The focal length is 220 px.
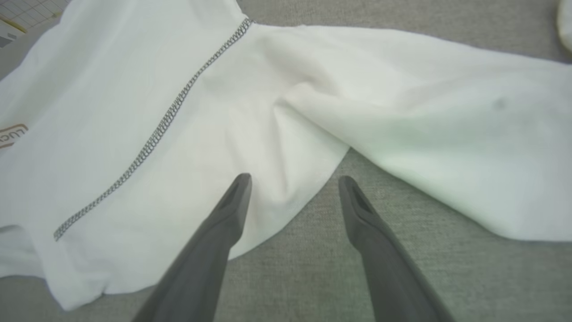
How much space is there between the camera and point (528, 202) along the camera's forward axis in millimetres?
94

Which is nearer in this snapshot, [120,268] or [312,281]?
[312,281]

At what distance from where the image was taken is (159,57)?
17.1cm

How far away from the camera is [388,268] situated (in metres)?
0.063

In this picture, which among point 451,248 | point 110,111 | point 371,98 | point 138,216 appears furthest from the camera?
point 110,111

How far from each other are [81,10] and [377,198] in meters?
0.282

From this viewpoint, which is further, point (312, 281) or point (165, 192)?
point (165, 192)

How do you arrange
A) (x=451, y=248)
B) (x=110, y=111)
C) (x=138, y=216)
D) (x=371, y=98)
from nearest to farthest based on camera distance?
(x=451, y=248)
(x=371, y=98)
(x=138, y=216)
(x=110, y=111)

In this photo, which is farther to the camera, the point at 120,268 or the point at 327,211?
the point at 120,268

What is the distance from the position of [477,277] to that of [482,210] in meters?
0.029

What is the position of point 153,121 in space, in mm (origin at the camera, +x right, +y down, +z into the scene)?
(-94, -28, 155)

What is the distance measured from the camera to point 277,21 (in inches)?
6.11

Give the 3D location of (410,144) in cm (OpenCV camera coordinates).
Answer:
(6.1, -0.8, 10.6)

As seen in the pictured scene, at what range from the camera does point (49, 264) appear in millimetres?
139

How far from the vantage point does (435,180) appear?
0.338ft

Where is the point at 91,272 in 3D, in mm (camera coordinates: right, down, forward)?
(-123, 71, 134)

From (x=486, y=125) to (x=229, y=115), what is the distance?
13.5 centimetres

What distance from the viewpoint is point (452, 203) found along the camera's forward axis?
101 millimetres

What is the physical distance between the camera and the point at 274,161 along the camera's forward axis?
12.2cm

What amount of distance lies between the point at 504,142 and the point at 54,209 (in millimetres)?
286

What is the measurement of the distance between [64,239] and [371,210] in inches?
7.84

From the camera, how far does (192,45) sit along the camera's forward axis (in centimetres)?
16.7

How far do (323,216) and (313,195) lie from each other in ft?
0.041
